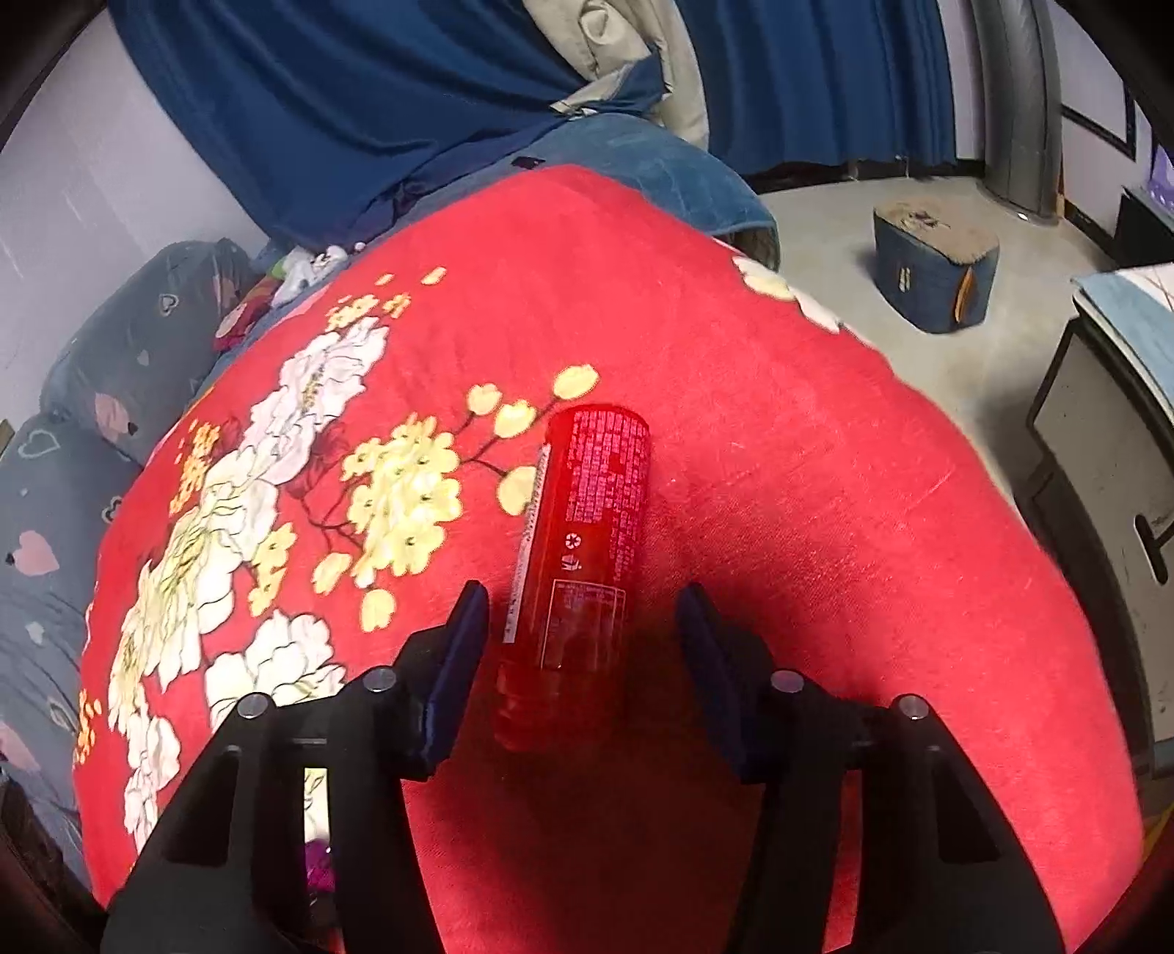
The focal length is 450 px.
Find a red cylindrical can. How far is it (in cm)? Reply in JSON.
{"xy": [587, 529], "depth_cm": 11.2}
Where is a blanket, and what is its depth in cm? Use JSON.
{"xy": [771, 456], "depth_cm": 12.7}
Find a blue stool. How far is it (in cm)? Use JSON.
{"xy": [936, 271], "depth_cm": 66.3}
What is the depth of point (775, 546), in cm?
11.3
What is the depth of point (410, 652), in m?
0.088
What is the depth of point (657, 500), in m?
0.133
